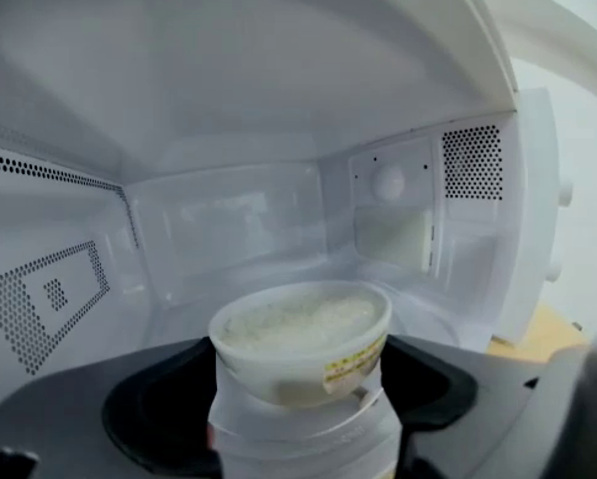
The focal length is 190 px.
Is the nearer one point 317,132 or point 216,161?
point 317,132

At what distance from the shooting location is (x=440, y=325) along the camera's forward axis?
14.0 cm

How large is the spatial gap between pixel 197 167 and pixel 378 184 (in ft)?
0.722

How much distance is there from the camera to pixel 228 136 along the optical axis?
0.169m

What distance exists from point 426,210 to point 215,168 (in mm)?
253

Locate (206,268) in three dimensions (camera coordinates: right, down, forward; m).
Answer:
(-0.136, 0.042, 0.258)

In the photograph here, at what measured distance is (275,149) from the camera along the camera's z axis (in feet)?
0.737

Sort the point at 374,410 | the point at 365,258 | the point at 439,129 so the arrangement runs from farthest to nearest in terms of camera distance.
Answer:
the point at 365,258 → the point at 439,129 → the point at 374,410

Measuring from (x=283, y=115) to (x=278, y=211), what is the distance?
156 millimetres

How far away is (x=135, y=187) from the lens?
182 mm

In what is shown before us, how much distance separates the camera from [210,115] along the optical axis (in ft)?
0.422

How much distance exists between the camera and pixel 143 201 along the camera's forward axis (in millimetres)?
194

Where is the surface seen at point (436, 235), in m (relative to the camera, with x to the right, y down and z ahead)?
(0.130, -0.005, 0.153)

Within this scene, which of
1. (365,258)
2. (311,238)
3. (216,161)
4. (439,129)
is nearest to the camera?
(439,129)

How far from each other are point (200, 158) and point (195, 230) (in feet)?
0.322

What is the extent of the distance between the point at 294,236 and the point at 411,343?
0.248 meters

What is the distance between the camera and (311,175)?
0.297 m

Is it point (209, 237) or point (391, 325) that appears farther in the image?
point (209, 237)

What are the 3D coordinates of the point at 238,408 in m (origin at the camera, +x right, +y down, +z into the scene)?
(-0.041, 0.114, 0.096)

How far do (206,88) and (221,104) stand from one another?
0.022m

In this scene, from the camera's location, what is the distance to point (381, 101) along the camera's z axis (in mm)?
117

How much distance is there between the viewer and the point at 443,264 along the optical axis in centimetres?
15.1
